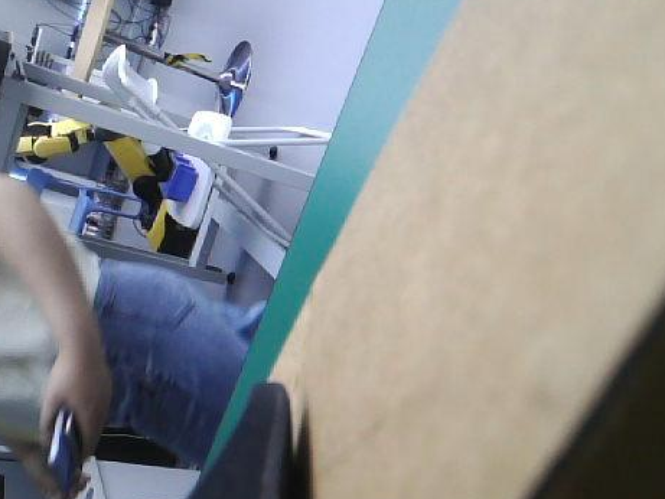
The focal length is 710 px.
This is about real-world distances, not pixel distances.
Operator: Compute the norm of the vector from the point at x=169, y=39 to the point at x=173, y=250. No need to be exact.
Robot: 7 feet
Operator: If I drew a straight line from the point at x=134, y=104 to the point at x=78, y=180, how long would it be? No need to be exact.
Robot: 4 feet
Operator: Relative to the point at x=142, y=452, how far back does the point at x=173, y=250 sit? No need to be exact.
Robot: 3 feet
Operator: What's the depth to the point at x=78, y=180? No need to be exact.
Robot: 13 feet
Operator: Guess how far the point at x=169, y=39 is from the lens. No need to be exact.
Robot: 17 feet
